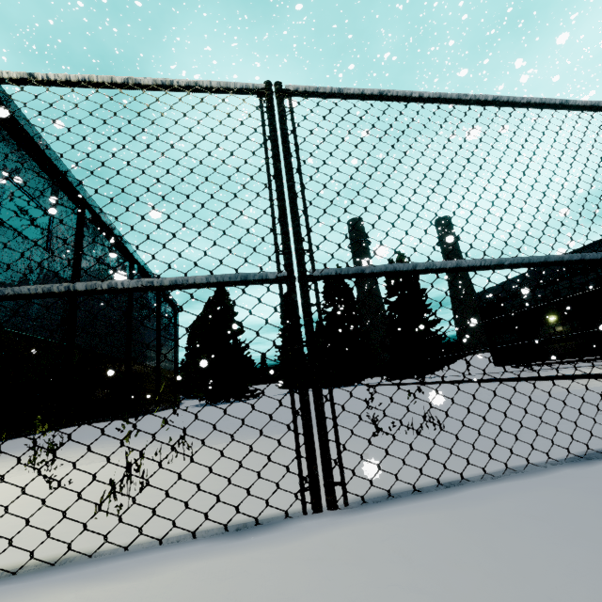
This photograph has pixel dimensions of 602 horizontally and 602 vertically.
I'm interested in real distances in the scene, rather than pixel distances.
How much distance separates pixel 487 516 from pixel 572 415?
2826 millimetres

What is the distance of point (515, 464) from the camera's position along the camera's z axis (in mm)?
2000

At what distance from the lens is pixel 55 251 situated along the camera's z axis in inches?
751

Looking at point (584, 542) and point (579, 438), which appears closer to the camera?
point (584, 542)

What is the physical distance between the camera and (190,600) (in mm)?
1063

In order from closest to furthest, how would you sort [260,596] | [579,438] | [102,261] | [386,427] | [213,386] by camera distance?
1. [260,596]
2. [579,438]
3. [386,427]
4. [102,261]
5. [213,386]

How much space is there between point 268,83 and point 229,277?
168 centimetres

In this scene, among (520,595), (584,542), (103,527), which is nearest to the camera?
(520,595)

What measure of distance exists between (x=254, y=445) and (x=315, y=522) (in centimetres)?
252

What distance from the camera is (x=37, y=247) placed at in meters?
17.3

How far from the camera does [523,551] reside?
1.09 meters

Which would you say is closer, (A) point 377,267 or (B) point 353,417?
(A) point 377,267

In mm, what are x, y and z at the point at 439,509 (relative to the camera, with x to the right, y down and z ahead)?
(692, 1040, 1502)

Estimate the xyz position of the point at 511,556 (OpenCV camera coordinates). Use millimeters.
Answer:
(752, 913, 1076)

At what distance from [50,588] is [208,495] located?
99cm

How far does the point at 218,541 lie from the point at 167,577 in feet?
0.90

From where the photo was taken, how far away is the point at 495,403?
15.9 feet

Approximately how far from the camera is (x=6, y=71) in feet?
6.82

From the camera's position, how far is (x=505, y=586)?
3.09ft

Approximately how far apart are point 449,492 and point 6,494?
3.92m

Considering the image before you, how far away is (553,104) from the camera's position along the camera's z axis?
2.86 metres

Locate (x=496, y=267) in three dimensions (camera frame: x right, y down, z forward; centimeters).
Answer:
(145, -25, 224)

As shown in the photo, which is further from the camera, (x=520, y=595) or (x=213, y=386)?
(x=213, y=386)
